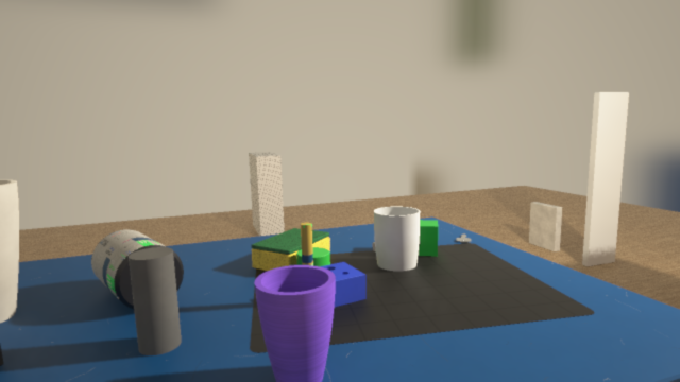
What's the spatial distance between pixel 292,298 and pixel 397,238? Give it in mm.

Roughly 287 millimetres

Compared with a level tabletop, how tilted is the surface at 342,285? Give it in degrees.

Roughly 89°

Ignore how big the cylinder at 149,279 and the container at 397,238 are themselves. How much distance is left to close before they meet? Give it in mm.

Roughly 275 millimetres

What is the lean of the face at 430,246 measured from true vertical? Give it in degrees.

Roughly 0°

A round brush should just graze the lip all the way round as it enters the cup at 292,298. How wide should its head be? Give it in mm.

Roughly 52 millimetres

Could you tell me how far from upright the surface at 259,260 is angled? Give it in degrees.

Roughly 0°

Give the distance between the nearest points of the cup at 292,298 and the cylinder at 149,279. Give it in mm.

Roughly 98 millimetres

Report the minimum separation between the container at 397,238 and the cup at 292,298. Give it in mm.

Roughly 225 millimetres

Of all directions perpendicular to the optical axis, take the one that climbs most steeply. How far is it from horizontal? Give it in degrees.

Roughly 81°

